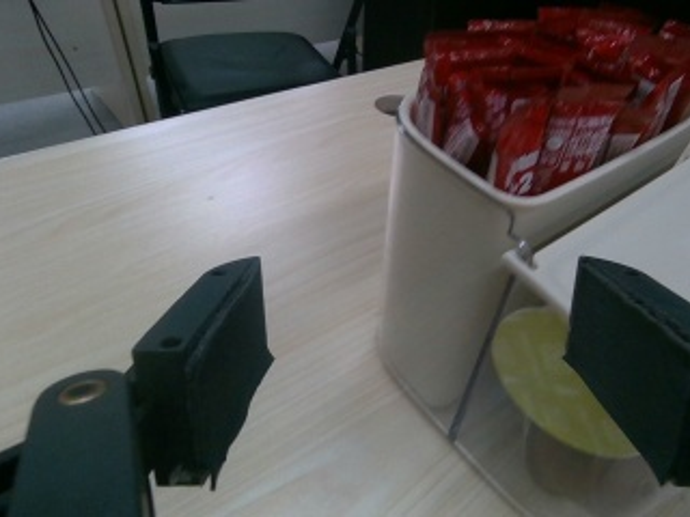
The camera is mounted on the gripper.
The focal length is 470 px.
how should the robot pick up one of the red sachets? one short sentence pinch one gently by its top edge and lift it straight up.
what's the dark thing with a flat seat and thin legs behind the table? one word chair
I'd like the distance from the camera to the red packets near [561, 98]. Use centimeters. 13.7 cm
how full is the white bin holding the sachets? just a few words full to the top
